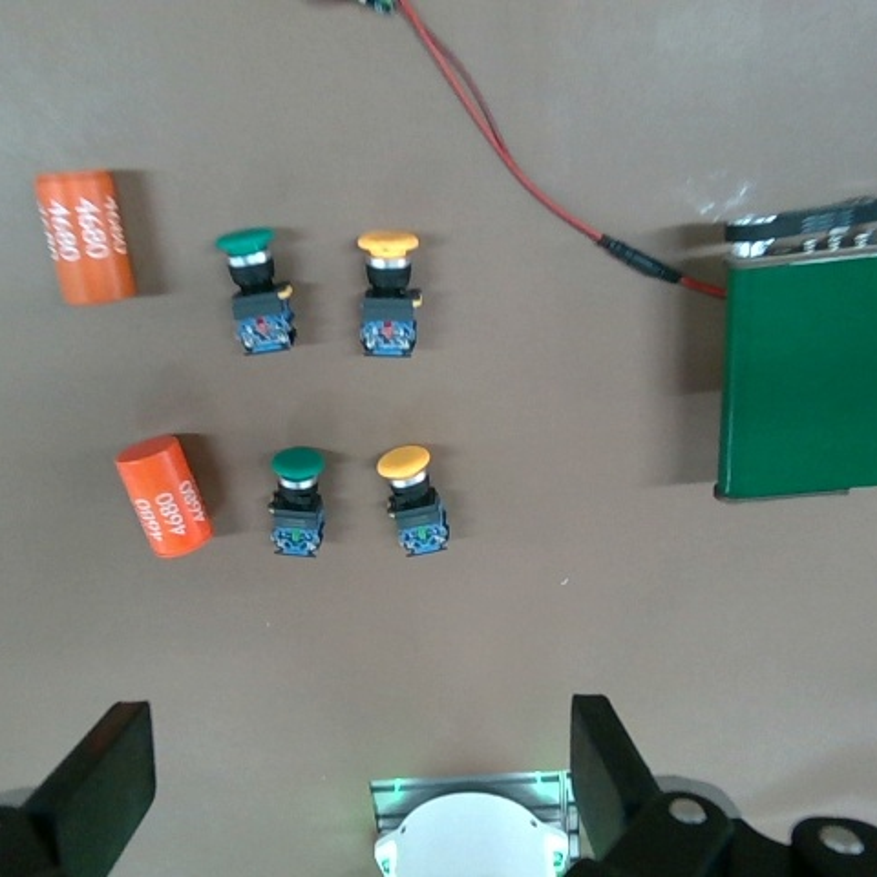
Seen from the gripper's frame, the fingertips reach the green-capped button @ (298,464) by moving 7.2 centimeters left, 1.8 centimeters up and 35.4 centimeters forward.
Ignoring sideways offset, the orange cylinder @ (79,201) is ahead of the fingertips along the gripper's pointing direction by 28.3 centimeters.
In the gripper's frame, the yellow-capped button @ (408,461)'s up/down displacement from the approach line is 2.1 centimeters up.
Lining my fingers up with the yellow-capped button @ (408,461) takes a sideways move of 0.7 centimeters right.
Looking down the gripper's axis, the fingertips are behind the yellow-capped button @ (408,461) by 34.9 centimeters.
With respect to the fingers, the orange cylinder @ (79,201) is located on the left.
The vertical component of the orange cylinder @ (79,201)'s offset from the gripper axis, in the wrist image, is 18.8 centimeters up.
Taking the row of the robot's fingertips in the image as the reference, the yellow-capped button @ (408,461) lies above it.
